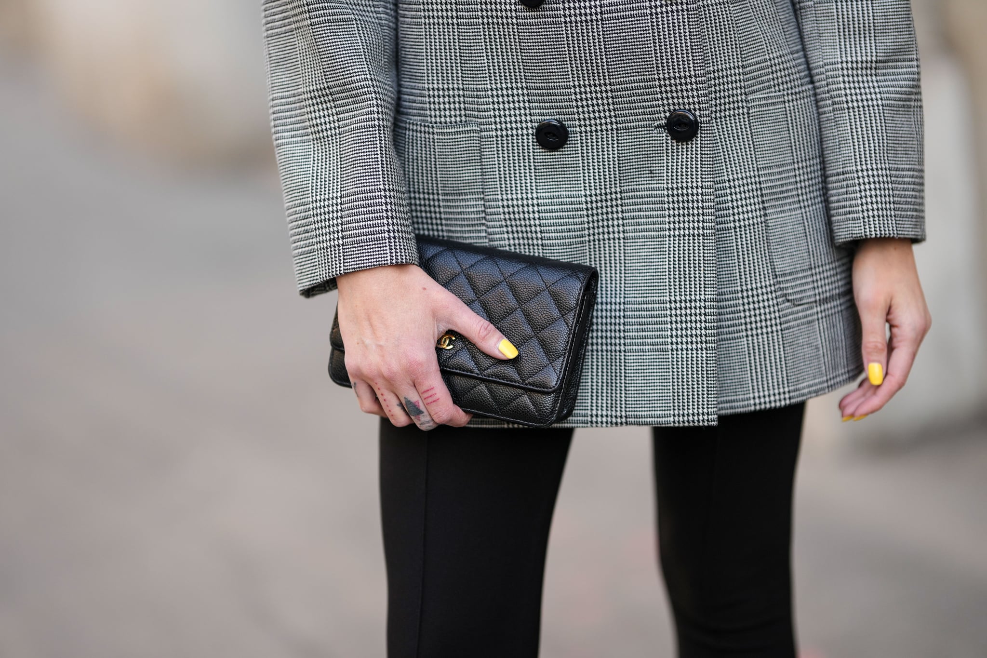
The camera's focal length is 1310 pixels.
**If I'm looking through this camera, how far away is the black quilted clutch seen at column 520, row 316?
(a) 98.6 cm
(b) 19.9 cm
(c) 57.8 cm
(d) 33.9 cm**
(a) 98.6 cm

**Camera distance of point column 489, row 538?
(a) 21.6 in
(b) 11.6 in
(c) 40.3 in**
(c) 40.3 in

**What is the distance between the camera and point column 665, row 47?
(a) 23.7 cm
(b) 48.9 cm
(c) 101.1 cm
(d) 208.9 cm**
(c) 101.1 cm

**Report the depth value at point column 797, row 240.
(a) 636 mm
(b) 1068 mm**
(b) 1068 mm

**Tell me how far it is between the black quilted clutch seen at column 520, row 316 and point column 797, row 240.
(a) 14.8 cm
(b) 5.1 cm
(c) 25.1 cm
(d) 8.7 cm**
(c) 25.1 cm

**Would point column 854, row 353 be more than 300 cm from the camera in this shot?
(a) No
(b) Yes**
(a) No

